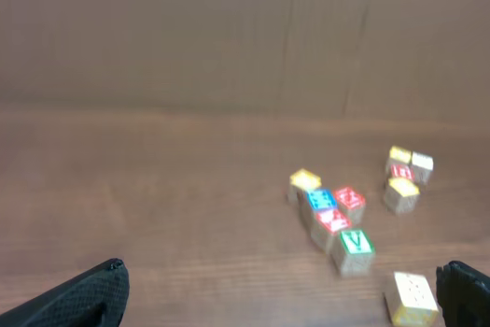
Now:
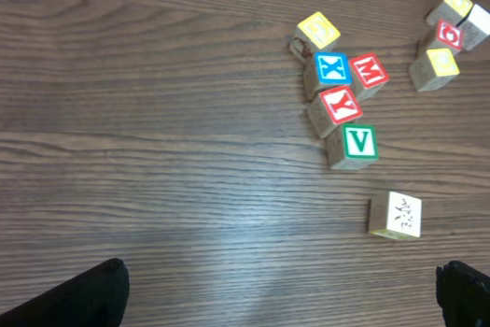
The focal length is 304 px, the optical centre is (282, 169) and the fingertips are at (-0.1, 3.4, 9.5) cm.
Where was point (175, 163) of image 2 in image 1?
[208, 281]
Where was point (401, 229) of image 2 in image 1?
[417, 303]
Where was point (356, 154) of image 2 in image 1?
[356, 252]
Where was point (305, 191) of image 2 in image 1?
[322, 293]
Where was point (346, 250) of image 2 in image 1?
out of view
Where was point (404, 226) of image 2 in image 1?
[418, 299]
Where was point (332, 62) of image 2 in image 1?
[319, 194]
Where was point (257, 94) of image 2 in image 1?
[268, 229]
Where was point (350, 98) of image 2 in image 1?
[338, 212]
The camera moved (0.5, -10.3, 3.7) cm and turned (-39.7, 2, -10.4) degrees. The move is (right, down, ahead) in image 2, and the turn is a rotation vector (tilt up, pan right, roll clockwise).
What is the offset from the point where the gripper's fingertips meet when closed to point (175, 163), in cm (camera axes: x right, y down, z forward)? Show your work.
Match in image 1: (208, 281)
Lens distortion: small
Without the rotation = (208, 281) rotated by (39.7, -2, 10.4) degrees = (196, 46)
Disparity in y = 46 - 163 = -117 px
Pixels from centre = 46 - 169 = -123 px
Depth = (focal length * move down - pixels from centre * move ahead) / disparity = (304 * (-10.3) - (-123) * 3.7) / (-117) = (-3131.2 - (-455.1)) / (-117) = -2676.1 / (-117) = 22.9 cm
Right of the camera = (x - centre x) * depth / focal length = (175 - 282) * 22.9 / 304 = -8.1 cm
Down from the camera = (y - centre y) * depth / focal length = (163 - 169) * 22.9 / 304 = -0.5 cm
Offset = (right, down, depth) - fingertips = (-8.1, -0.5, 22.9) - (-0.1, 3.4, 9.5) = (-8.0, -3.9, 13.4) cm
Between the fingers? no
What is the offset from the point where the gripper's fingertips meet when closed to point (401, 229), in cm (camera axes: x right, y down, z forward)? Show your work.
Match in image 1: (417, 303)
Lens distortion: small
Without the rotation = (417, 303) rotated by (39.7, -2, 10.4) degrees = (390, 103)
Disparity in y = 103 - 229 = -126 px
Pixels from centre = 103 - 169 = -66 px
Depth = (focal length * move down - pixels from centre * move ahead) / disparity = (304 * (-10.3) - (-66) * 3.7) / (-126) = (-3131.2 - (-244.2)) / (-126) = -2887 / (-126) = 22.9 cm
Right of the camera: about 9.1 cm
Down from the camera: about 4.6 cm
Offset = (right, down, depth) - fingertips = (9.1, 4.6, 22.9) - (-0.1, 3.4, 9.5) = (9.2, 1.2, 13.4) cm
Between the fingers? no
